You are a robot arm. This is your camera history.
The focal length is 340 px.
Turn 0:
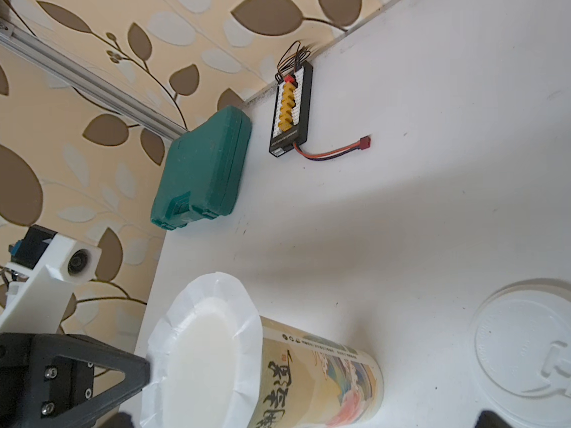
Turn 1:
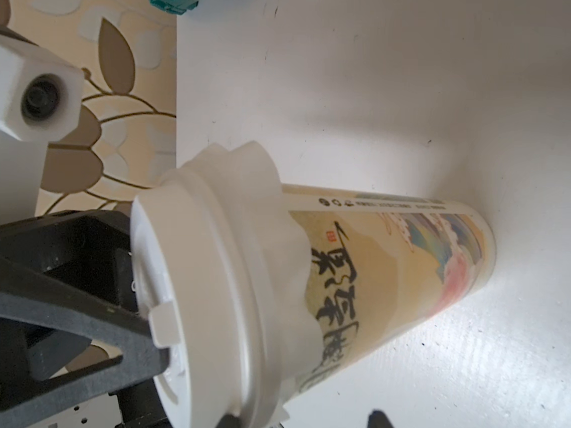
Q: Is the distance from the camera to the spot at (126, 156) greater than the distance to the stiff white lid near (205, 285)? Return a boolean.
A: True
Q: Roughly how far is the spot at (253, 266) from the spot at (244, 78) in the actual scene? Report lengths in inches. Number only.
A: 14
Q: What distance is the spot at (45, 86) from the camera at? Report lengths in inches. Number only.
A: 6
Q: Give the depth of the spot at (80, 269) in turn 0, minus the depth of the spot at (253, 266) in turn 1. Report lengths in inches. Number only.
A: 8
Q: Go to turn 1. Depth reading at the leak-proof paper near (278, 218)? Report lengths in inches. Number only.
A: 4
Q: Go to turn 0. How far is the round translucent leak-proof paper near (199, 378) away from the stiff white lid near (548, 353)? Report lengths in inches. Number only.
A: 9
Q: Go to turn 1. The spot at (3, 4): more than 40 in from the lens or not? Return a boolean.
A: False
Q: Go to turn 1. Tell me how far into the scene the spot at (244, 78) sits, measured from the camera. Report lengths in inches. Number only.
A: 16
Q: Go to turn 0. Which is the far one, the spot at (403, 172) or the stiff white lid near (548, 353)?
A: spot at (403, 172)
